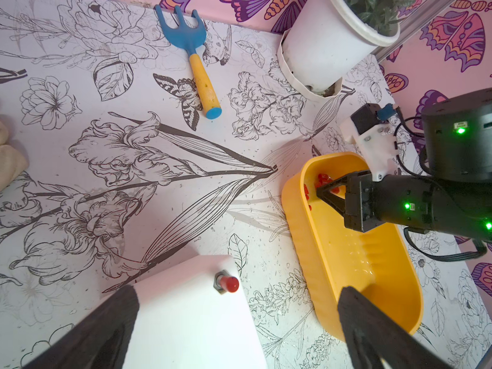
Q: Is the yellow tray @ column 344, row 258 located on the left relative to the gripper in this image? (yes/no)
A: no
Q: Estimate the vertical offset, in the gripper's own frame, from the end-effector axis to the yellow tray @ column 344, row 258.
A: 17.6 cm down
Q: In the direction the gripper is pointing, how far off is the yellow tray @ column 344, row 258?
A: 19.2 cm
